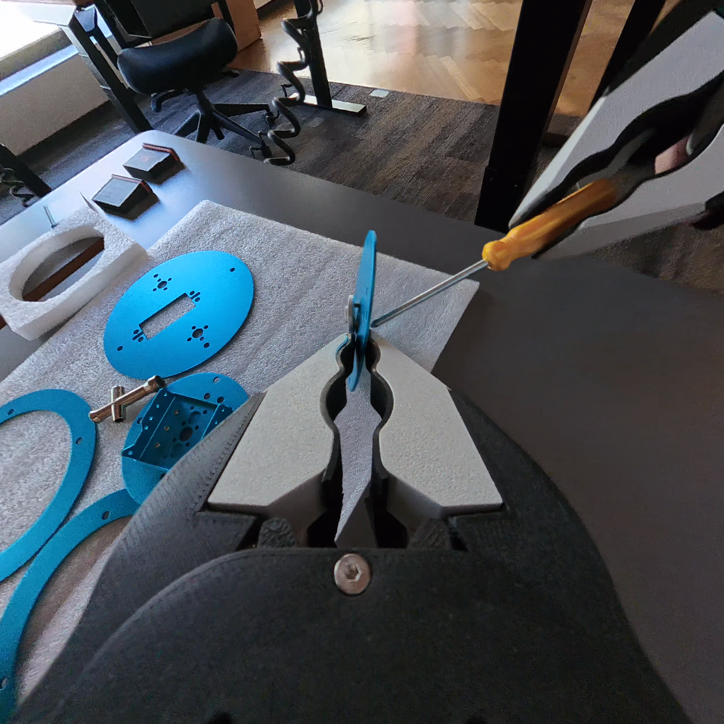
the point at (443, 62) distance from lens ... 74.6 inches
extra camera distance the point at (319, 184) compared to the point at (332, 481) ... 8.5 inches
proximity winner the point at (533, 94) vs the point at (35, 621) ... the point at (35, 621)
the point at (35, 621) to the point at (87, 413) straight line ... 4.3 inches
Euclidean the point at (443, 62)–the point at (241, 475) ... 105.6 inches
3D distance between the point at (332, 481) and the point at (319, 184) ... 11.6 inches
